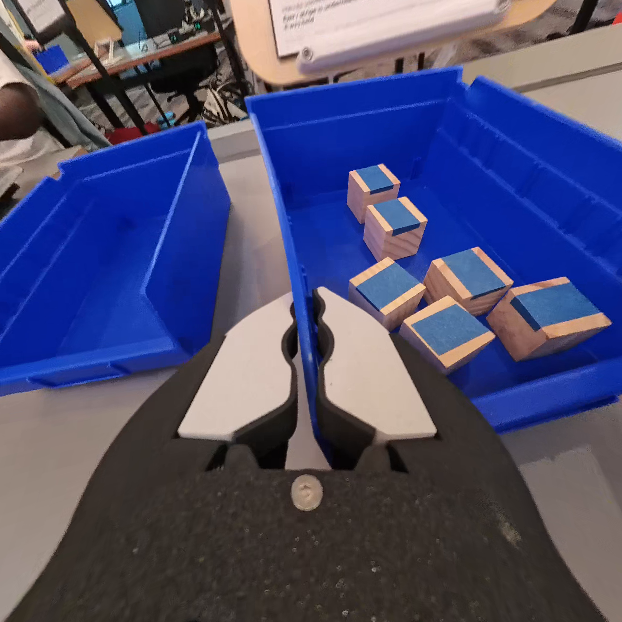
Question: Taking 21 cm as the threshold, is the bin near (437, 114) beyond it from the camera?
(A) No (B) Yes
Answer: (B)

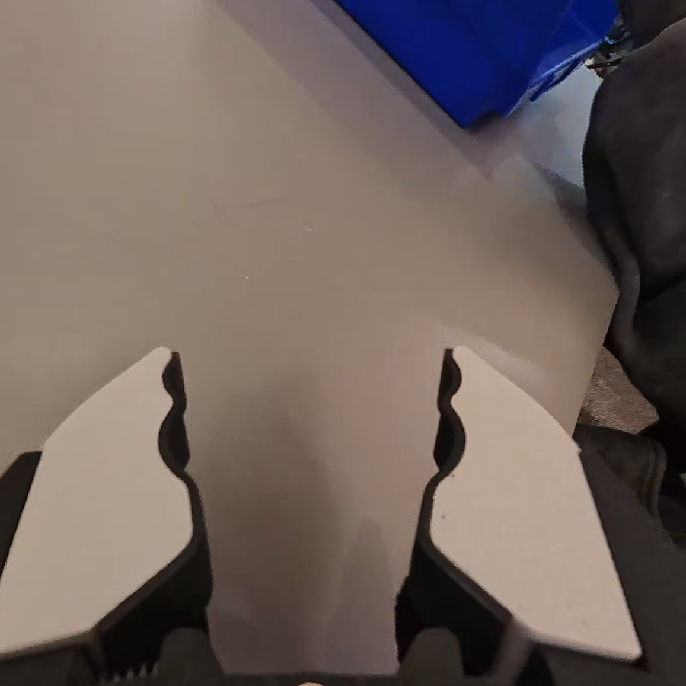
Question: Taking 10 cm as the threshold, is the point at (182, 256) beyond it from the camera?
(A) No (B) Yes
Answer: (B)

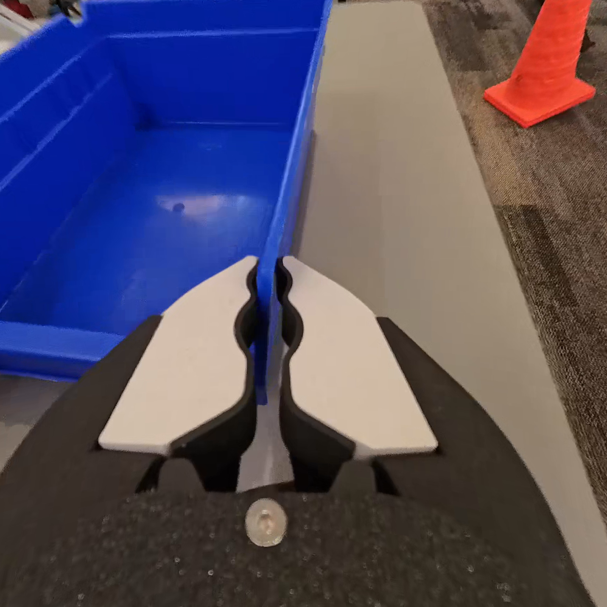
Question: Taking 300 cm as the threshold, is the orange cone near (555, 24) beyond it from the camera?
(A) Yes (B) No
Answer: (B)

